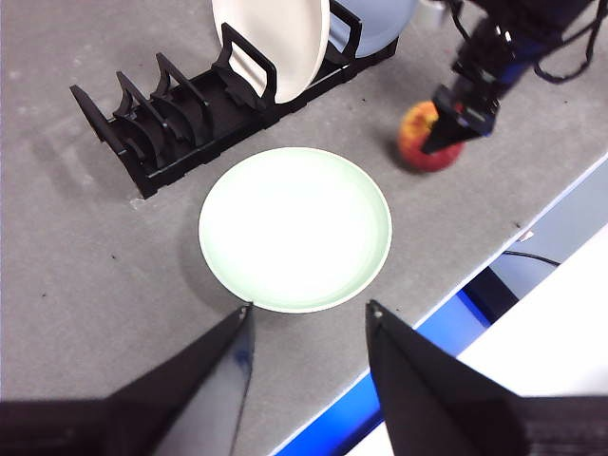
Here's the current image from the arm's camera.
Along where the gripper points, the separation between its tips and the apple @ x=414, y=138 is three hundred eighty-five millimetres.
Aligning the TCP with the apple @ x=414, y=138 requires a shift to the right.
